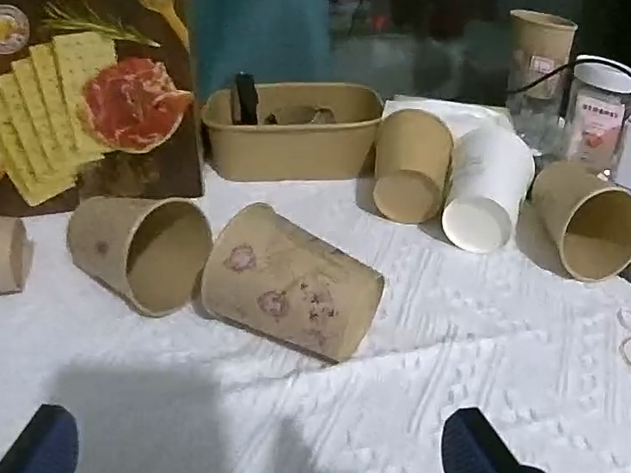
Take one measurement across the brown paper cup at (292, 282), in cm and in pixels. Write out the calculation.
Physical size ≈ 5.9 cm
Endpoints: (267, 335), (315, 237)
Apparent size = √((315 − 267)² + (335 − 237)²) = 109 px
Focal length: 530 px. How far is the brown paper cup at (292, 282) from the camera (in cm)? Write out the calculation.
Depth = focal length × physical size ÷ apparent size = 530 × 5.9 ÷ 109 = 28.7 cm
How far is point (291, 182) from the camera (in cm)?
46.8
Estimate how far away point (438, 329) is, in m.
0.308
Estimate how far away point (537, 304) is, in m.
0.317
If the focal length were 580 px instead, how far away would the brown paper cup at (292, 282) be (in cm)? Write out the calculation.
Depth = focal length × physical size ÷ apparent size = 580 × 5.9 ÷ 109 = 31.4 cm
